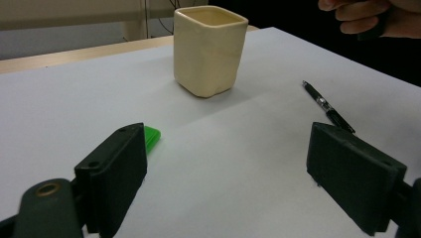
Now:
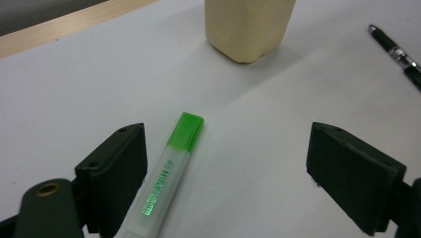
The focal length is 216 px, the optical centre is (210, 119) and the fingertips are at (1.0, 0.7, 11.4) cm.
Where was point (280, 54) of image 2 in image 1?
[232, 94]
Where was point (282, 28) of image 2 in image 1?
[233, 74]
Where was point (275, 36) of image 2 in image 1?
[227, 79]
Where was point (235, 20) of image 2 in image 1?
[194, 61]
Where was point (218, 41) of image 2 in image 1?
[182, 78]
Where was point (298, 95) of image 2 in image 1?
[244, 123]
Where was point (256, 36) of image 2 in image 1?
[210, 74]
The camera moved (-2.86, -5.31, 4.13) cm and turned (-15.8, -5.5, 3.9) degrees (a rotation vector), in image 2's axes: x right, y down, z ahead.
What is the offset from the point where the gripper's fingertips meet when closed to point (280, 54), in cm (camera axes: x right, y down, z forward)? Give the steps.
In image 1: (232, 94)
Lens distortion: small
With the camera's turn undone = (232, 94) rotated by (15.8, 5.5, -3.9) degrees = (252, 27)
Disparity in x = 252 - 280 = -28 px
Pixels from centre = 252 - 210 = 42 px
Depth = (focal length · move right - pixels from centre · move ahead) / disparity = (216 · (-2.86) - 42 · 4.13) / (-28) = (-617.76 - 173.46) / (-28) = -791.22 / (-28) = 28.3 cm
Right of the camera = (x - centre x) · depth / focal length = (280 - 210) · 28.3 / 216 = 9.2 cm
Down from the camera = (y - centre y) · depth / focal length = (54 - 119) · 28.3 / 216 = -8.5 cm
Offset = (right, down, depth) - fingertips = (9.2, -8.5, 28.3) - (1.0, 0.7, 11.4) = (8.2, -9.2, 16.9) cm
Would the fingertips close on that exact spot? no
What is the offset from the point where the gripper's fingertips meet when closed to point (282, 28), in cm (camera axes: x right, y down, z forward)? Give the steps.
In image 1: (233, 74)
Lens distortion: small
With the camera's turn undone = (233, 74) rotated by (15.8, 5.5, -3.9) degrees = (252, 2)
Disparity in x = 252 - 282 = -30 px
Pixels from centre = 252 - 210 = 42 px
Depth = (focal length · move right - pixels from centre · move ahead) / disparity = (216 · (-2.86) - 42 · 4.13) / (-30) = (-617.76 - 173.46) / (-30) = -791.22 / (-30) = 26.4 cm
Right of the camera = (x - centre x) · depth / focal length = (282 - 210) · 26.4 / 216 = 8.8 cm
Down from the camera = (y - centre y) · depth / focal length = (28 - 119) · 26.4 / 216 = -11.1 cm
Offset = (right, down, depth) - fingertips = (8.8, -11.1, 26.4) - (1.0, 0.7, 11.4) = (7.8, -11.8, 15.0) cm
Would the fingertips close on that exact spot? no
